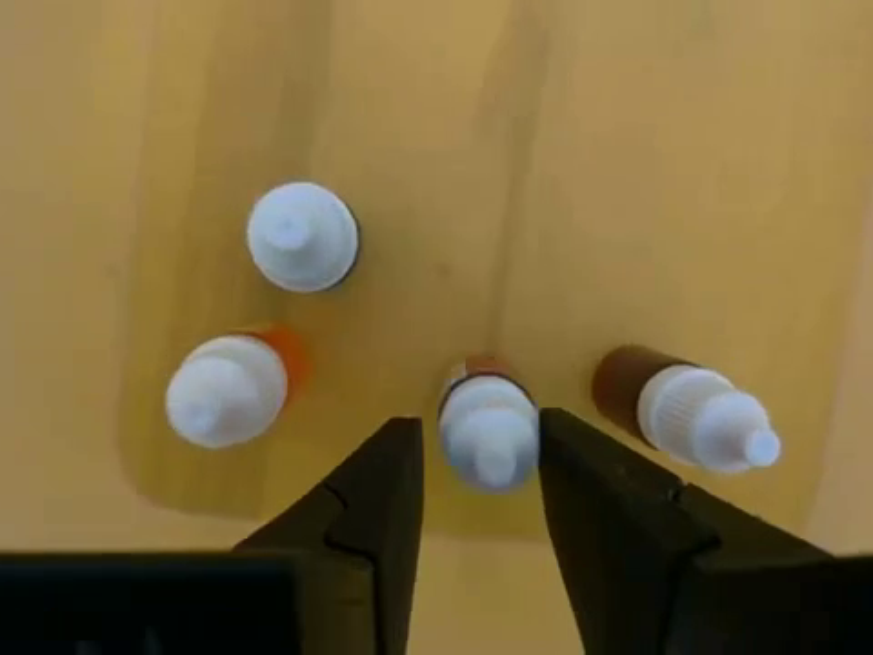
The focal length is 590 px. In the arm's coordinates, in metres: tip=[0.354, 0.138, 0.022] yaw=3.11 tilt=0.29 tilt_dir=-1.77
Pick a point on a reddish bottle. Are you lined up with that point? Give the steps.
Reddish bottle: pixel (486, 430)
Where the gripper would land: (481, 429)
Gap right in the picture ≈ -0.001 m
Gap up in the picture ≈ 0.003 m
Picture right, in the arm's axes = (cos(yaw), sin(yaw)) = (cos(3.11), sin(3.11)) = (-1.000, 0.032)
Picture up, in the arm's axes = (-sin(yaw), cos(yaw)) = (-0.032, -1.000)
Move = gap right × picture right + gap up × picture up = -0.001 × (-1.000, 0.032) + 0.003 × (-0.032, -1.000) = (0.001, -0.003) m
Goal = tip + move = (0.354, 0.138) + (0.001, -0.003) = (0.355, 0.135) m
Distance to move = √(0.001² + (-0.003)²) = 0.003 m
Lined up (within 0.02 m)? 0.003 < 0.02, so yes
